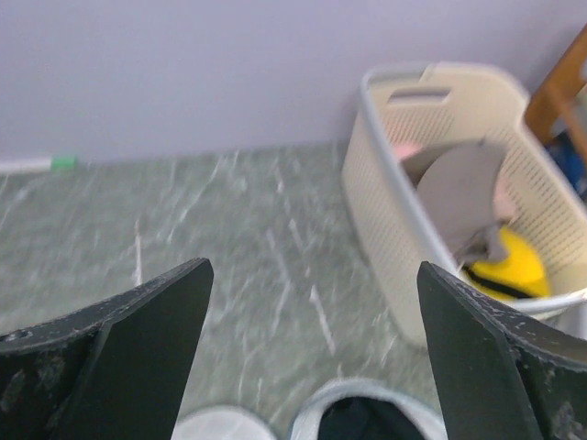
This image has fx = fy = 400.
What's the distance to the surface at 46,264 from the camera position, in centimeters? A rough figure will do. 54 centimeters.
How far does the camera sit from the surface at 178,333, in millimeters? 123 millimeters.
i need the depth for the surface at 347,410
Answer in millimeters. 388 millimeters.
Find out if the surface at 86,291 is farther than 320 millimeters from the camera Yes.
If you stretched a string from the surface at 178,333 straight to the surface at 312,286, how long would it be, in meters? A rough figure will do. 0.45 meters.
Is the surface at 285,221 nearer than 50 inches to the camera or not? Yes.
